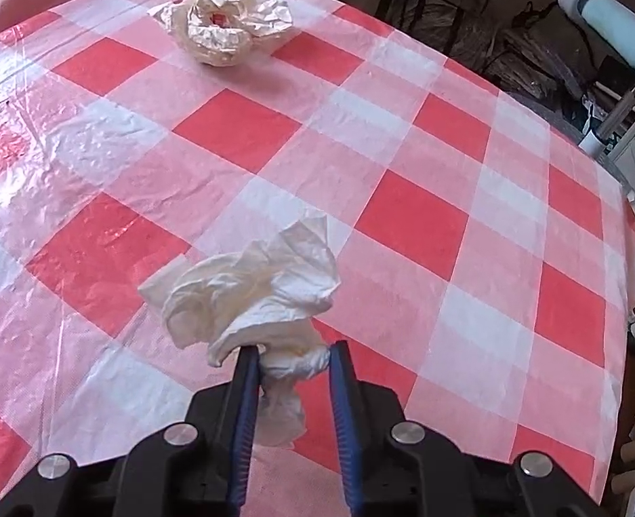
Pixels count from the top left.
[request] Less than 0.4 m from the camera: is that where the scrunched wrapper at (225, 26) is? (Y/N)
[reply] Y
[request] camera to the checked cloth at (225, 150) distance pls
In m, please.
[reply] Roughly 0.212 m.
[request] Range to the crumpled white tissue at (254, 301)? In m, please.
[reply] It's about 0.115 m away.
[request] Say the depth of point (471, 14). In m, please.
[reply] 1.086 m or so.
[request] Is point (188, 241) less than 0.096 m from the camera? (Y/N)
[reply] N
[request] please estimate depth for point (202, 433)
In m, please.
[reply] Around 0.075 m.
[request] Work out how far point (266, 184) is from the camera's viewpoint. In m, please.
[reply] Maybe 0.207 m.
